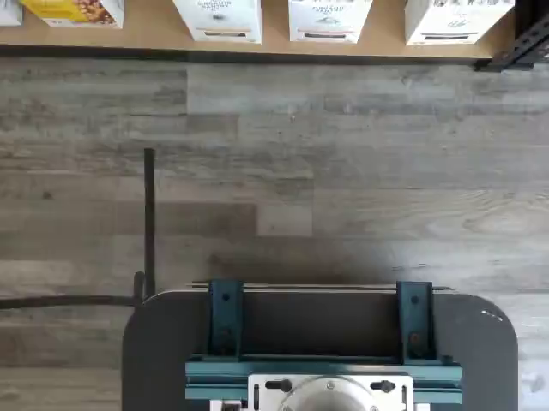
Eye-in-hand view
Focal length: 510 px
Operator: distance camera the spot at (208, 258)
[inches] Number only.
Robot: 39.2
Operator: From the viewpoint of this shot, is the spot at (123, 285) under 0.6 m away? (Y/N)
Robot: N
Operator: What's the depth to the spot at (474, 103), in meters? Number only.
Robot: 0.988
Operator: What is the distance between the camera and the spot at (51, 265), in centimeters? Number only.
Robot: 100.2
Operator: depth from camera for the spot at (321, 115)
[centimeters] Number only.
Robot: 99.4
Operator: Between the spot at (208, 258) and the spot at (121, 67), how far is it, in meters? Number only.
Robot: 0.405
